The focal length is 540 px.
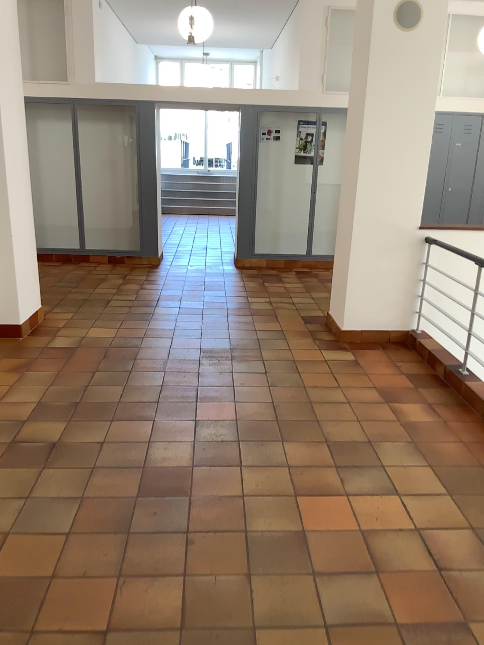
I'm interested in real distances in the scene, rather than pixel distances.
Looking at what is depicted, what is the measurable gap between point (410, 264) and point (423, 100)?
1.31 metres

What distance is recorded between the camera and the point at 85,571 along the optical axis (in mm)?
2084

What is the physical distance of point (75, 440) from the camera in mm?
3004

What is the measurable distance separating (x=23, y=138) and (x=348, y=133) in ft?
8.73

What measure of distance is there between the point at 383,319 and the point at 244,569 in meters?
3.04

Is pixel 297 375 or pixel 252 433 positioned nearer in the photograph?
pixel 252 433

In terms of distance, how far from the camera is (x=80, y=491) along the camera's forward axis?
2.56m

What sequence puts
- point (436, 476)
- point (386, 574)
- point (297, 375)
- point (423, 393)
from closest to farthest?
point (386, 574) → point (436, 476) → point (423, 393) → point (297, 375)

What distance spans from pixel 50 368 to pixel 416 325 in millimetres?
3069

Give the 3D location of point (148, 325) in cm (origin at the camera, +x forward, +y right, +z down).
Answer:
(495, -85, 9)

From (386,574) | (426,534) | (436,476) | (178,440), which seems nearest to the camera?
(386,574)

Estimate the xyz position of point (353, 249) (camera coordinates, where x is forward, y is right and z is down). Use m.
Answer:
(4.51, 0.94, -0.55)

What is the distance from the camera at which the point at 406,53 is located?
4.08 meters

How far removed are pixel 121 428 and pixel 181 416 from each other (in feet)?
1.28

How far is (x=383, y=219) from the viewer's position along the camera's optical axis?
4.45 metres

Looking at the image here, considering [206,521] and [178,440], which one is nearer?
[206,521]

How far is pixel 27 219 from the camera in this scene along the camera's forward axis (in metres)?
4.48

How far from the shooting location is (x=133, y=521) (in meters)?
2.38

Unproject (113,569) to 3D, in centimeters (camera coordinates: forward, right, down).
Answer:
(210, -50, 100)

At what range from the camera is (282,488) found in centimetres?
264

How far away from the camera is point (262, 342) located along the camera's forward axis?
4.66m

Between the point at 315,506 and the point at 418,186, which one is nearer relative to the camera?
the point at 315,506

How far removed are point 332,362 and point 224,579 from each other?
7.94 ft
